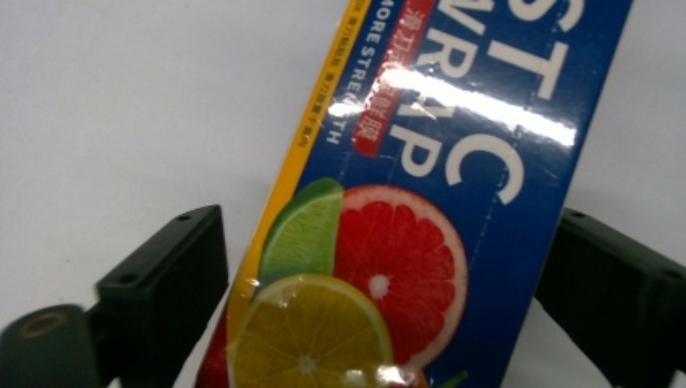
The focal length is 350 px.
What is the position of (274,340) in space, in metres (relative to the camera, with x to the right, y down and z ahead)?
(-0.013, 0.028, 0.068)

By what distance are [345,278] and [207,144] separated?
0.276ft

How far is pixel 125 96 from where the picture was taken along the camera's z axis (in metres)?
0.130

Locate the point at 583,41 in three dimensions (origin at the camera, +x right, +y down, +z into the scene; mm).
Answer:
(53, -34, 77)

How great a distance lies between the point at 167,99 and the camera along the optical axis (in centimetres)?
12.9

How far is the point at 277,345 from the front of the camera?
6.8 cm

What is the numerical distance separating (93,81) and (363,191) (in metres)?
0.119

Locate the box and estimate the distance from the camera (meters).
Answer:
(389, 291), 0.067 meters

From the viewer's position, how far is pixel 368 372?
0.215ft

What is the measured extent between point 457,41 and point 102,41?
0.428 feet

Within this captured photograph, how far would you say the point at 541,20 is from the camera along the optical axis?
0.078m

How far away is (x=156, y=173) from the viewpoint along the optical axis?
0.417 ft

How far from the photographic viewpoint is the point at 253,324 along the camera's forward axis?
68 mm

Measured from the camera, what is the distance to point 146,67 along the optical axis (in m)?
0.130

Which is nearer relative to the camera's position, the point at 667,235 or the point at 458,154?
the point at 458,154

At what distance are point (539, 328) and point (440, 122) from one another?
0.086 m

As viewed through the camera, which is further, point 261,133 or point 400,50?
point 261,133
